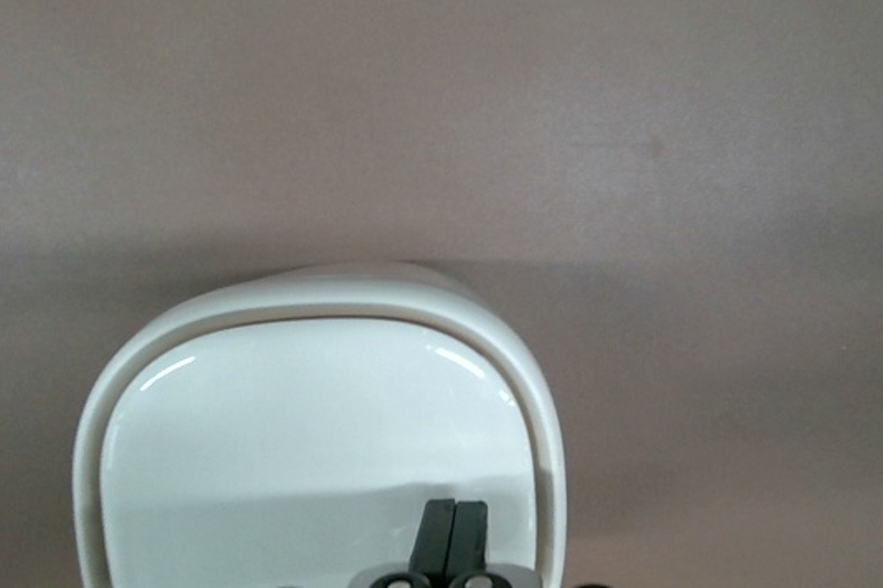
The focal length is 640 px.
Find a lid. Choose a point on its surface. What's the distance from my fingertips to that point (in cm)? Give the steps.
Where the fingertips would meet: at (461, 520), depth ≈ 15.5 cm
Lid: at (269, 437), depth ≈ 16.4 cm
Forward = object depth − fingertip depth = 16.4 − 15.5 = 0.9 cm
Right of the fingertips ≈ -5.0 cm
Down from the fingertips ≈ -1.8 cm
Distance = √(forward² + right² + down²) = √(0.9² + (-5.0)² + (-1.8)²) = 5.4 cm
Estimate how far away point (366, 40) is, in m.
0.282
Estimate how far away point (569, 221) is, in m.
0.303
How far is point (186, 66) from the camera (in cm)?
27.6
